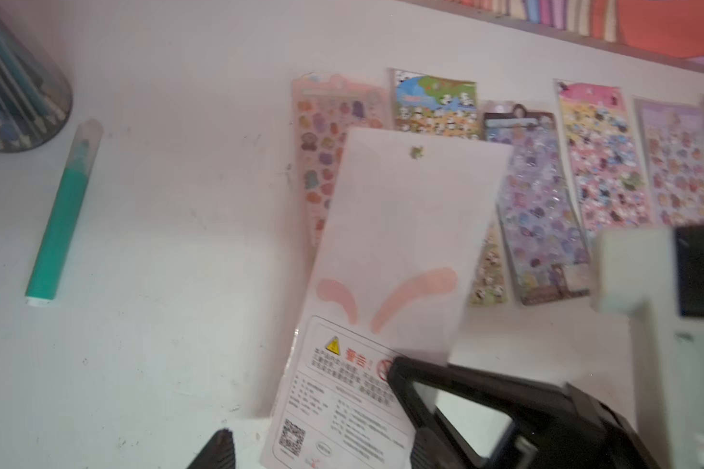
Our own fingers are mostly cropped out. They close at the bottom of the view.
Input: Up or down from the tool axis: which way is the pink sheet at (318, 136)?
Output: up
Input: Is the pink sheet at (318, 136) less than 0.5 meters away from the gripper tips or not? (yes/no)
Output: yes
